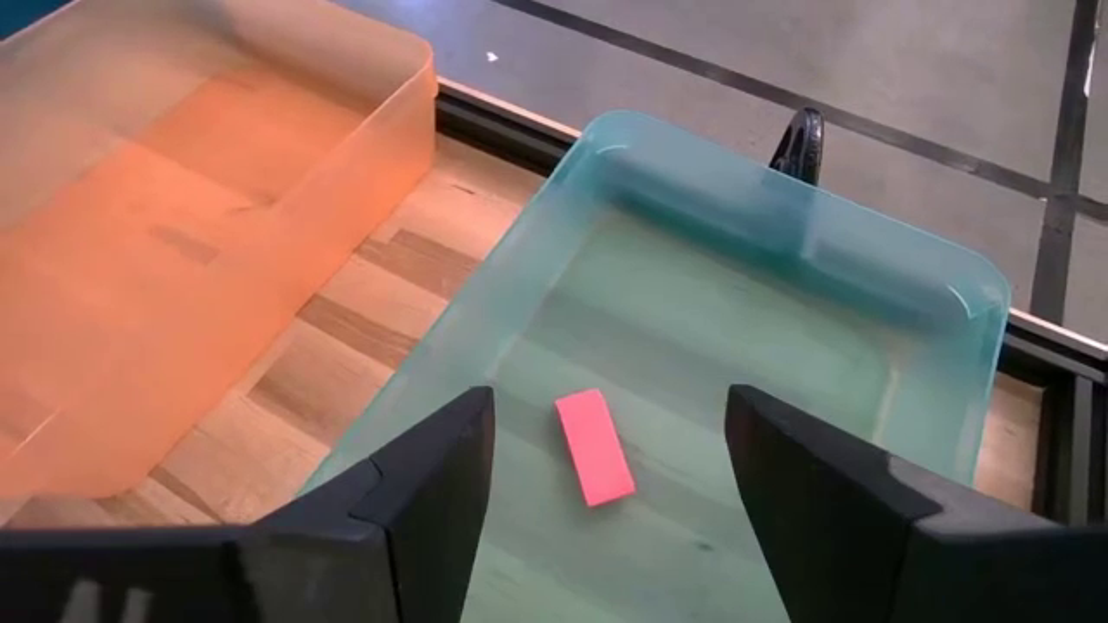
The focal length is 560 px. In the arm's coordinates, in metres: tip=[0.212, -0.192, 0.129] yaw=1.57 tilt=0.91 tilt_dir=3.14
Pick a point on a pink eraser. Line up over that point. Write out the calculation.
Pink eraser: pixel (606, 478)
Going straight down, the gripper lands at: (587, 540)
Error right in the image ≈ 0.008 m
Error up in the image ≈ 0.023 m
Image right, in the arm's axes = (cos(yaw), sin(yaw)) = (cos(1.57), sin(1.57)) = (0.001, 1.000)
Image up, in the arm's axes = (-sin(yaw), cos(yaw)) = (-1.000, 0.001)
Move = error right · image right + error up · image up = 0.008 · (0.001, 1.000) + 0.023 · (-1.000, 0.001) = (-0.023, 0.008) m
Goal = tip + move = (0.212, -0.192) + (-0.023, 0.008) = (0.189, -0.184) m
Length of the move = √((-0.023)² + 0.008²) = 0.024 m
Lined up before the move (within 0.02 m)? 0.024 ≥ 0.02, so no
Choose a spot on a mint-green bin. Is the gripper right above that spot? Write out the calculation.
Mint-green bin: pixel (686, 276)
Going straight down, the gripper lands at: (587, 540)
Error right in the image ≈ 0.054 m
Error up in the image ≈ 0.130 m
Image right, in the arm's axes = (cos(yaw), sin(yaw)) = (cos(1.57), sin(1.57)) = (0.001, 1.000)
Image up, in the arm's axes = (-sin(yaw), cos(yaw)) = (-1.000, 0.001)
Move = error right · image right + error up · image up = 0.054 · (0.001, 1.000) + 0.130 · (-1.000, 0.001) = (-0.130, 0.054) m
Goal = tip + move = (0.212, -0.192) + (-0.130, 0.054) = (0.082, -0.138) m
Length of the move = √((-0.130)² + 0.054²) = 0.141 m
Lined up (within 0.02 m)? 0.141 ≥ 0.02, so no
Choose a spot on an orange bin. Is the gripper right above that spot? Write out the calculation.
Orange bin: pixel (217, 122)
Going straight down, the gripper lands at: (587, 540)
Error right in the image ≈ -0.223 m
Error up in the image ≈ 0.237 m
Image right, in the arm's axes = (cos(yaw), sin(yaw)) = (cos(1.57), sin(1.57)) = (0.001, 1.000)
Image up, in the arm's axes = (-sin(yaw), cos(yaw)) = (-1.000, 0.001)
Move = error right · image right + error up · image up = -0.223 · (0.001, 1.000) + 0.237 · (-1.000, 0.001) = (-0.237, -0.223) m
Goal = tip + move = (0.212, -0.192) + (-0.237, -0.223) = (-0.025, -0.415) m
Length of the move = √((-0.237)² + (-0.223)²) = 0.325 m
Lined up (within 0.02 m)? 0.325 ≥ 0.02, so no
